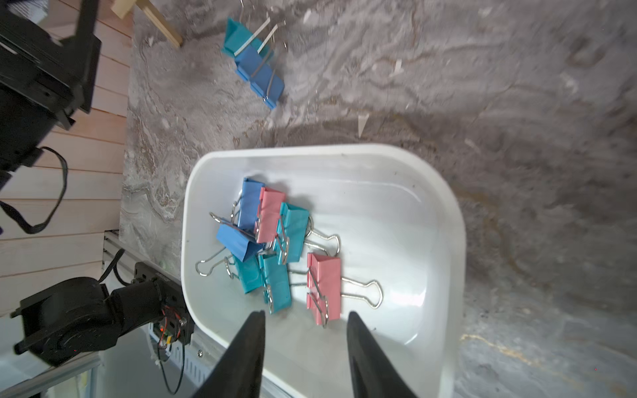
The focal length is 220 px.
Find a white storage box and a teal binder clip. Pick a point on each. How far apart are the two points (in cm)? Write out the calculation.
White storage box: at (375, 196), depth ≈ 19.3 cm
Teal binder clip: at (295, 216), depth ≈ 21.3 cm
Gap across the image ≈ 7.2 cm
Depth gap = 21.3 − 19.3 = 2.0 cm
Total distance = √(gap across the image² + depth gap²) = √(7.2² + 2.0²) = 7.5 cm
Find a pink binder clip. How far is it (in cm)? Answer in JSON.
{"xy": [273, 198], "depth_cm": 22.9}
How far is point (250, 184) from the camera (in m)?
0.246
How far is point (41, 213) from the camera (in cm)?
47.7
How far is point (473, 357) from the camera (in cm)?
15.5
